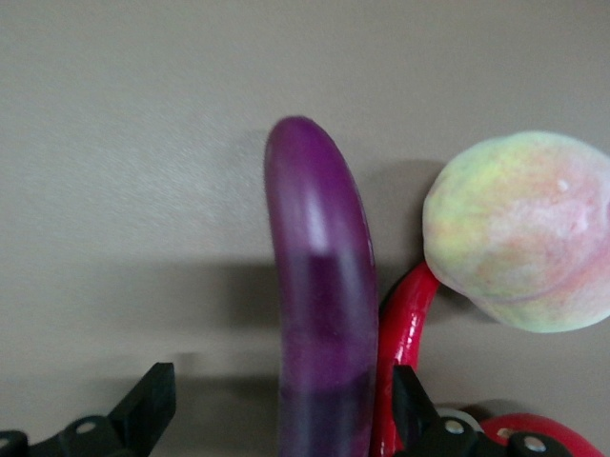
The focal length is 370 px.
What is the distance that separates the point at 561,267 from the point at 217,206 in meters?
0.132

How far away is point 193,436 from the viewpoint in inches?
6.40

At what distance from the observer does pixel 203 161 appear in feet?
0.535

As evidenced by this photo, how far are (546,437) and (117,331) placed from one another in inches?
6.19

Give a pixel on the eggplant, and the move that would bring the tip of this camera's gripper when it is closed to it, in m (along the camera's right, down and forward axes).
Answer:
(319,315), offset (0.014, -0.033, -0.036)

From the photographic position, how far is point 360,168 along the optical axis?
0.174m

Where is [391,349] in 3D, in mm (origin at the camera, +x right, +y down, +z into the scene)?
(36, 50, 158)

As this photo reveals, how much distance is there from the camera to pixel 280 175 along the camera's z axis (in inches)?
5.24

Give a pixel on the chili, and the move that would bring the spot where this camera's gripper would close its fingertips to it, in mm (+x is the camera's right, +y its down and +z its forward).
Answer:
(400,351), offset (50, -11, -7)

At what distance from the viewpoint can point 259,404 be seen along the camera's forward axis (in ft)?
0.549

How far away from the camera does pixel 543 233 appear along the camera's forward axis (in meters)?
0.116

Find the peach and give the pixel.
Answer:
(519, 234)

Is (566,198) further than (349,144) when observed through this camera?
No

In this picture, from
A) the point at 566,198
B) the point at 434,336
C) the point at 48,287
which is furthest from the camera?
the point at 434,336

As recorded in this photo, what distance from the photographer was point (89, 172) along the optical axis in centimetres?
15.6

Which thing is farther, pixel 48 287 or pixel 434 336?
pixel 434 336

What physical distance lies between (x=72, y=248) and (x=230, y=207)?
0.068 meters

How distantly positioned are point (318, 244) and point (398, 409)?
0.070m

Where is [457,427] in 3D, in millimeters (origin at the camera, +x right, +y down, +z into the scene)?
(42, 55, 103)

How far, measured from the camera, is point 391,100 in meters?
0.176
